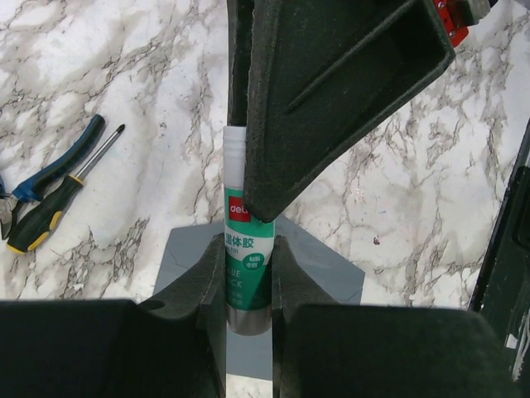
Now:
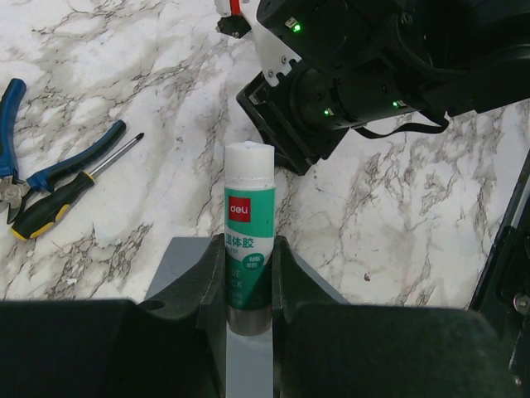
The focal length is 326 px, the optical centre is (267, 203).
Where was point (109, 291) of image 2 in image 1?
[117, 291]
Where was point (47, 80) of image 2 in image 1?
[13, 82]
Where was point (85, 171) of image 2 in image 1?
[71, 174]
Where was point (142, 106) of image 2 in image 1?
[118, 95]
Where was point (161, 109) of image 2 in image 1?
[138, 95]
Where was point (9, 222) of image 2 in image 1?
[4, 238]
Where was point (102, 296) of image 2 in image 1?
[110, 296]
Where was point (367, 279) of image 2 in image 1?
[376, 242]
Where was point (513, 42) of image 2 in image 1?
moved
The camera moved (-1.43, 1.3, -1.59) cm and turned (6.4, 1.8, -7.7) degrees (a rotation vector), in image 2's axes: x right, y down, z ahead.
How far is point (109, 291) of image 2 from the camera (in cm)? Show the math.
Same point in image 1: (117, 291)
Lens distortion: small
Corrected for the turn = (117, 291) rotated by (-6.4, -1.8, 7.7) degrees = (85, 310)
Disparity in x = 85 - 109 = -24 px
Pixels from centre = 85 - 267 = -182 px
Depth = (focal length * move right - pixels from centre * move ahead) / disparity = (326 * (-1.43) - (-182) * (-1.59)) / (-24) = (-466.18 - 289.38) / (-24) = -755.56 / (-24) = 31.5 cm
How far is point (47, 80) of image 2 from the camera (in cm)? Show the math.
Same point in image 1: (13, 82)
Lens distortion: small
Corrected for the turn = (13, 82) rotated by (-6.4, -1.8, 7.7) degrees = (23, 87)
Disparity in x = 23 - 47 = -24 px
Pixels from centre = 23 - 267 = -244 px
Depth = (focal length * move right - pixels from centre * move ahead) / disparity = (326 * (-1.43) - (-244) * (-1.59)) / (-24) = (-466.18 - 387.96) / (-24) = -854.14 / (-24) = 35.6 cm
